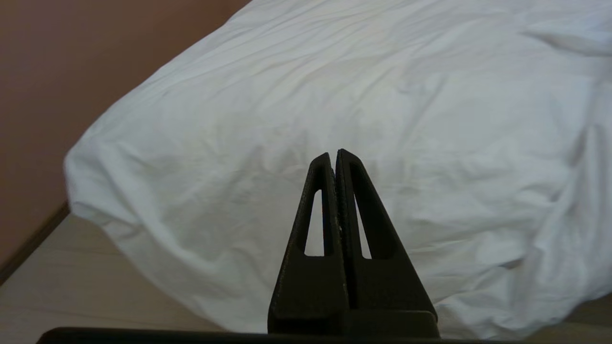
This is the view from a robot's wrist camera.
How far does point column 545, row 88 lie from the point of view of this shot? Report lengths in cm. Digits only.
46.2
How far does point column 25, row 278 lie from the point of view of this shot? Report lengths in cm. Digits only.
100.9
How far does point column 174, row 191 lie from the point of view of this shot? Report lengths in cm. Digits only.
51.1
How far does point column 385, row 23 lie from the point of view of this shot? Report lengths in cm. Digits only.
75.0
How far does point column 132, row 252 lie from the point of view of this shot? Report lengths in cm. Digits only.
55.8
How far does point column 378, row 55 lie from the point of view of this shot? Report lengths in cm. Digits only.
60.7
